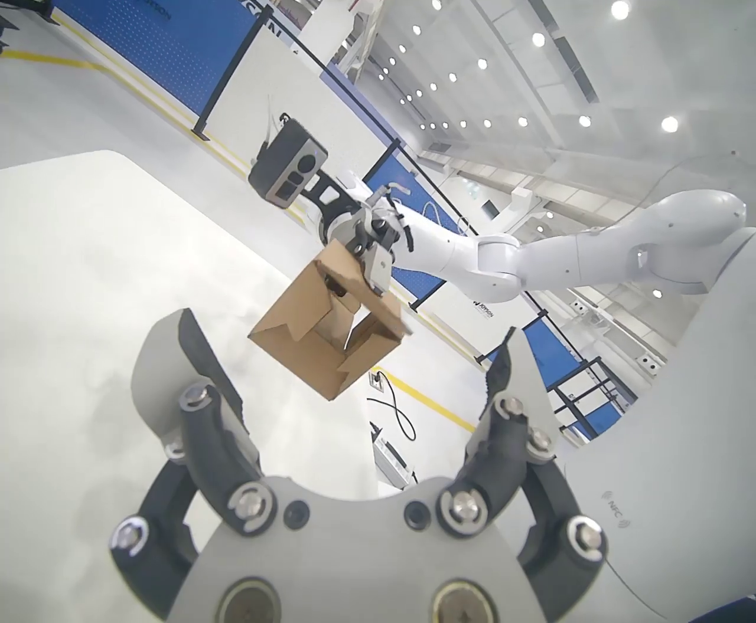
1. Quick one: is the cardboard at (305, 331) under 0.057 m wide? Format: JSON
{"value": false}
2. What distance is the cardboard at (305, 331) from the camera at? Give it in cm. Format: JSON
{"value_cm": 18.5}
